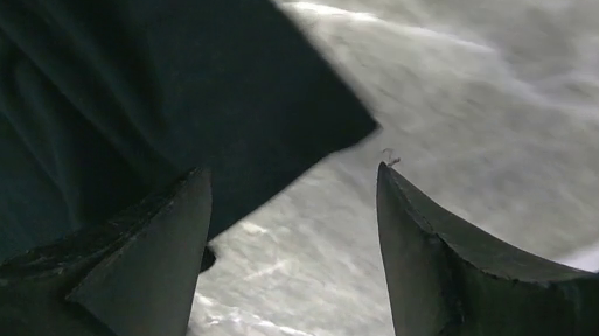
Question: Which way to the black cloth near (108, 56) from the tool tip, left or right?
Answer: left

Question: Distance the end effector must still advance to come level with the black cloth? Use cm.
Answer: roughly 4.9 cm

